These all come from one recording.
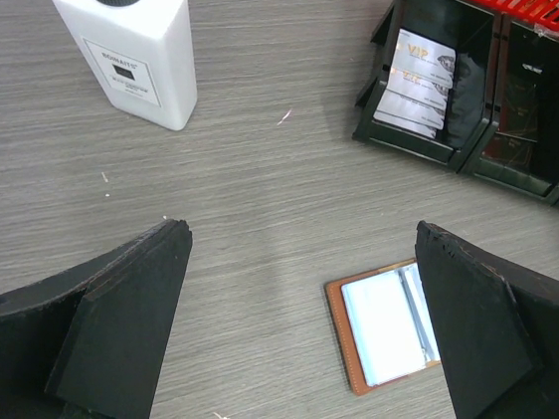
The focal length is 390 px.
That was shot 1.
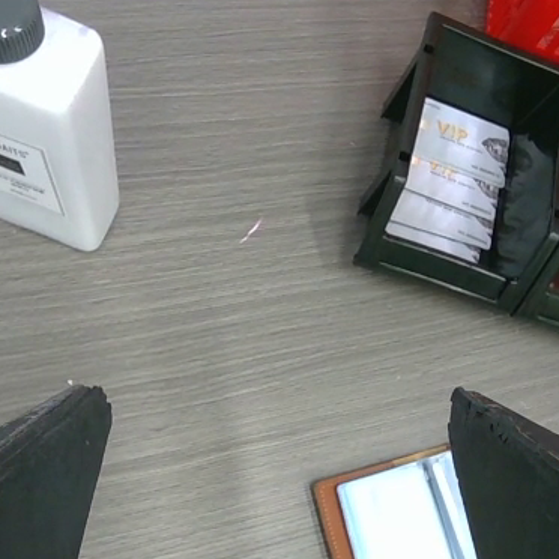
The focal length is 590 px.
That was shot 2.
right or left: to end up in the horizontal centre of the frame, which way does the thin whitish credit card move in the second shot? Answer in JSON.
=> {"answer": "left"}
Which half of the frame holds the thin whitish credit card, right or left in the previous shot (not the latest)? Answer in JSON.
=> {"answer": "right"}
